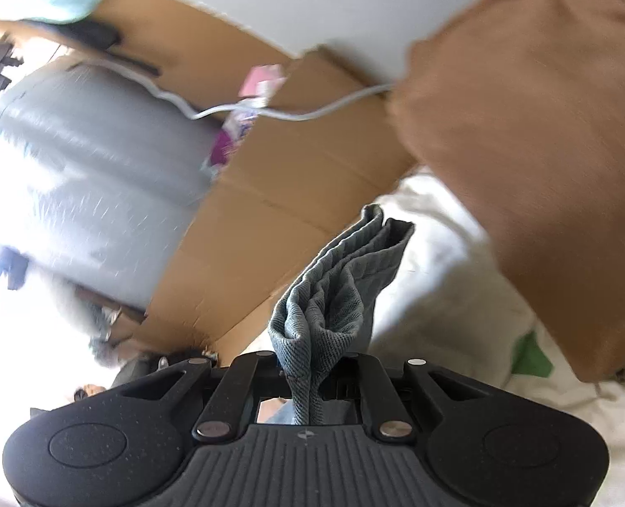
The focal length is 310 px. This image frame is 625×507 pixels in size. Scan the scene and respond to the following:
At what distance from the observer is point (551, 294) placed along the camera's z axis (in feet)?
0.442

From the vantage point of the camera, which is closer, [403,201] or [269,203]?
[403,201]

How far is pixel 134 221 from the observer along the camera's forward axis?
1.914 ft

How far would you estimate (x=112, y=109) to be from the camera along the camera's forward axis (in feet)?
1.786

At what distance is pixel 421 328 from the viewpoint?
249 mm

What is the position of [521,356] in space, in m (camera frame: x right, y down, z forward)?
(0.142, 0.068, 0.167)

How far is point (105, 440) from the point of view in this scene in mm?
44

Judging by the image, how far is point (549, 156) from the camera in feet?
0.401

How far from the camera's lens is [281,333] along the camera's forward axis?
89 millimetres

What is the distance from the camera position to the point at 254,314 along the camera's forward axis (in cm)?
61.1

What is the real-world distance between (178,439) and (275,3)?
398 mm

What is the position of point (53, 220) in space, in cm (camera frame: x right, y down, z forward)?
(-61.7, -8.6, 54.6)

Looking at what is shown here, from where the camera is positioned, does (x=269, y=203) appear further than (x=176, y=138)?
No

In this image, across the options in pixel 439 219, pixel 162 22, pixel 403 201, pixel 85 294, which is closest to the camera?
pixel 439 219

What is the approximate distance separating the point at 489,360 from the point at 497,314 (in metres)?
0.035

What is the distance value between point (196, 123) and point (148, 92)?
169mm

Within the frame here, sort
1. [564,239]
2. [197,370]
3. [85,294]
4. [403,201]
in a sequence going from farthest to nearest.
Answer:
[85,294]
[403,201]
[564,239]
[197,370]

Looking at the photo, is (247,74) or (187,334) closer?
(247,74)

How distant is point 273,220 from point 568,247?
1.489ft

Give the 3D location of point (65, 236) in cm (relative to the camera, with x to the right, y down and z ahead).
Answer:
(-60.4, -5.0, 58.3)

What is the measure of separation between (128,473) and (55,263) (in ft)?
3.031

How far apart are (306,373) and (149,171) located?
1.950ft

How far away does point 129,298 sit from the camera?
76.0cm
